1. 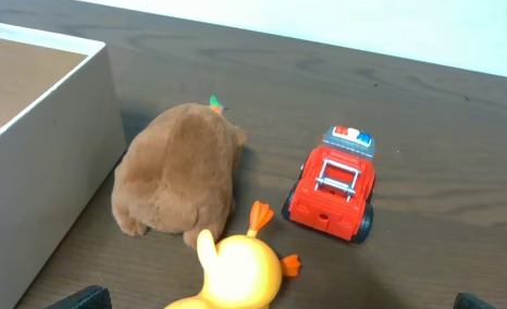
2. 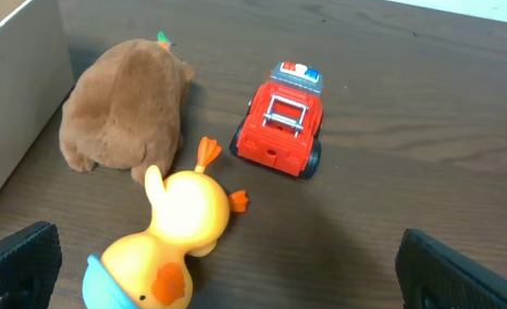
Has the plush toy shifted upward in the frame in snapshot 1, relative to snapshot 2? No
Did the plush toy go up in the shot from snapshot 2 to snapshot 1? No
